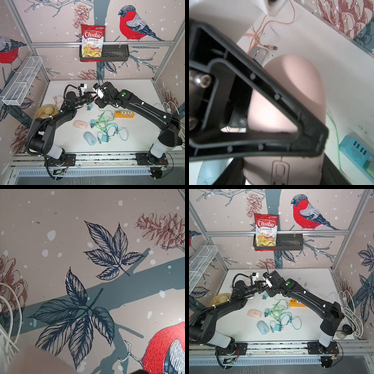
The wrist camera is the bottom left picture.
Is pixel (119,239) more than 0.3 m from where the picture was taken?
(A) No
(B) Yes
B
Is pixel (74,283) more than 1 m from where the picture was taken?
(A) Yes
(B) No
B
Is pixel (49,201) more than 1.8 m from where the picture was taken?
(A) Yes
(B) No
B
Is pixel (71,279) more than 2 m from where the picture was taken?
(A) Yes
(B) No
B
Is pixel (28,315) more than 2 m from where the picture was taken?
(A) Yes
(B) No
B
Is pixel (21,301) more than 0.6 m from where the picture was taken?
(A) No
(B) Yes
B
